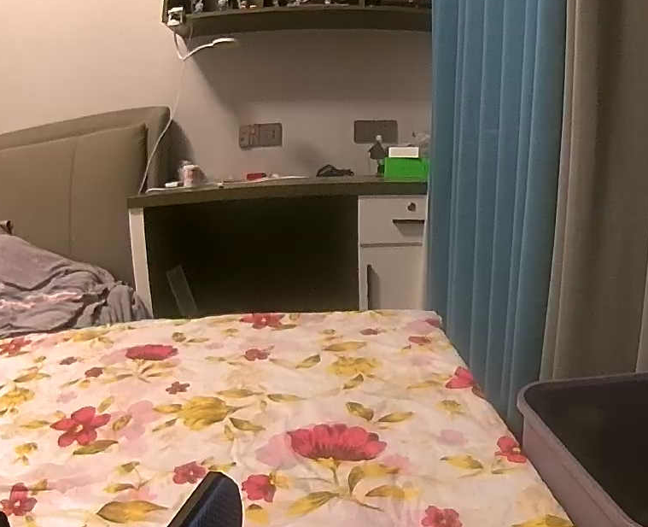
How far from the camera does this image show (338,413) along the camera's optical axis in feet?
1.617

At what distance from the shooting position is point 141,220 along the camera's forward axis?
1570 millimetres

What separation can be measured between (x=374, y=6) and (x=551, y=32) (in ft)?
4.146

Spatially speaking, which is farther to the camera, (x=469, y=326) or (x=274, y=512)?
(x=469, y=326)

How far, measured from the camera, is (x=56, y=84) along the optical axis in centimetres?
199.4

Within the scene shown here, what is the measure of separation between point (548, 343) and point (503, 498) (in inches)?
15.06

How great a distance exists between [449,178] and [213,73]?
1.206 metres

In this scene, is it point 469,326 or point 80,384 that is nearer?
point 80,384

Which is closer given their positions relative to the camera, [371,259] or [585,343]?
[585,343]

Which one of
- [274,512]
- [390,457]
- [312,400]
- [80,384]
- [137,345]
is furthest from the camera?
[137,345]

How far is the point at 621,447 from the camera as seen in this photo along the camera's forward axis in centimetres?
43.7

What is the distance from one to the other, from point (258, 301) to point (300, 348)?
124.6 centimetres

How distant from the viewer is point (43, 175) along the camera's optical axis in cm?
184.6

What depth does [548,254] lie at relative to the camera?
2.214 feet

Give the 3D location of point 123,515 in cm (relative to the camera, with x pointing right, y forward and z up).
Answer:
(-16.1, 34.5, -17.7)

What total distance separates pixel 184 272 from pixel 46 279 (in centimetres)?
51.9

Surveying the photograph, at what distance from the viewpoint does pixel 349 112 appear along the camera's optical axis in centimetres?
207.1

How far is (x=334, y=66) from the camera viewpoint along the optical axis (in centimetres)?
203.4

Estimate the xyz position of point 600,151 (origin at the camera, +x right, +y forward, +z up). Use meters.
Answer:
(0.303, 0.531, 0.136)

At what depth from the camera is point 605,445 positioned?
434 millimetres

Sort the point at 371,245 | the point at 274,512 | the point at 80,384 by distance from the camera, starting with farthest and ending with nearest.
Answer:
the point at 371,245 > the point at 80,384 > the point at 274,512

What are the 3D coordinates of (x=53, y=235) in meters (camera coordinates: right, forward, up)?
(-1.033, 1.811, 0.135)

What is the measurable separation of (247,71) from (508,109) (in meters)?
1.434
